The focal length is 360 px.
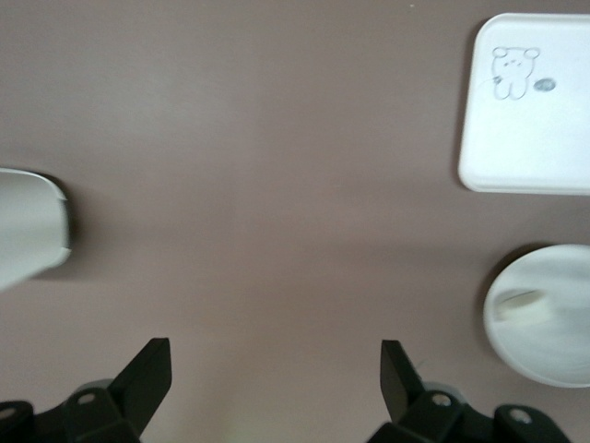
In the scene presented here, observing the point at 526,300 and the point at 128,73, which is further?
the point at 526,300

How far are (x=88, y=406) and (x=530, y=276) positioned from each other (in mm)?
585

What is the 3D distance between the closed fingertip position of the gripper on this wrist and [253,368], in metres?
0.44

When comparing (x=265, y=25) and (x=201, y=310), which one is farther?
(x=201, y=310)

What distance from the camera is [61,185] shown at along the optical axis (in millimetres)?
496

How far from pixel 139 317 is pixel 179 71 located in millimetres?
362

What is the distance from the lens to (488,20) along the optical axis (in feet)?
1.45

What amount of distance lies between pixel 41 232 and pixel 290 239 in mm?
322

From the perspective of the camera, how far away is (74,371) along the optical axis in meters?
0.57

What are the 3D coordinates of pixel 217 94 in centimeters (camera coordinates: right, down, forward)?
(-10.6, -17.2, 46.8)

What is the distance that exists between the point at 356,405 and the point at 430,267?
25.9 cm

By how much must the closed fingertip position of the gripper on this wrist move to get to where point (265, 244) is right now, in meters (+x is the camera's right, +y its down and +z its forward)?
(-0.036, -0.035, 0.352)

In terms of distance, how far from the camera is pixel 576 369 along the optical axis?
548 millimetres

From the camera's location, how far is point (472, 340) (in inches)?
21.87

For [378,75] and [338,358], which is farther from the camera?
[338,358]

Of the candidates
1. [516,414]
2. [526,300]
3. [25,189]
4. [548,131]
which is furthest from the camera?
[526,300]

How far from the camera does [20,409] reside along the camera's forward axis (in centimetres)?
9.9

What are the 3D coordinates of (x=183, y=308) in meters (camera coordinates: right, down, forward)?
(-0.173, 0.126, 0.540)

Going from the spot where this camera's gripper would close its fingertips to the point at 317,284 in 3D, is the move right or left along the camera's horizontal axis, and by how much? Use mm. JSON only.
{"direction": "right", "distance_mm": 40}

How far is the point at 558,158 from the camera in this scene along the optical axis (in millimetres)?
483

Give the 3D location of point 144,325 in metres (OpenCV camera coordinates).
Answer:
(-0.236, 0.154, 0.547)

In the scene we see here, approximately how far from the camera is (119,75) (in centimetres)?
46.2

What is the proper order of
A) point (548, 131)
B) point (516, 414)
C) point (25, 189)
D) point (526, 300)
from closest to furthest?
point (516, 414)
point (25, 189)
point (548, 131)
point (526, 300)

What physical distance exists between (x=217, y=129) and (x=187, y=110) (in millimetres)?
46

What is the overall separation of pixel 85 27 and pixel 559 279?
739 millimetres

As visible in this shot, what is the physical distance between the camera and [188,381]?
0.57 m

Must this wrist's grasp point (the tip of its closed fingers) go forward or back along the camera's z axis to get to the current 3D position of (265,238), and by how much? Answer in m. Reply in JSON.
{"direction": "forward", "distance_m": 0.351}
